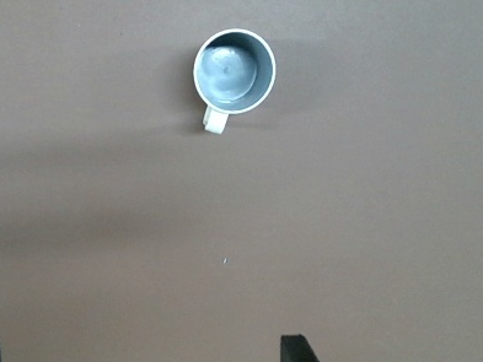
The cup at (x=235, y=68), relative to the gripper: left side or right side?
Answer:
Right
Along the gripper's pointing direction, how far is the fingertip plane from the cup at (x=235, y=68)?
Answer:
41.8 centimeters
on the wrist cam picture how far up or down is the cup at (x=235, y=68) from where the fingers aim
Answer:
13.5 centimeters up
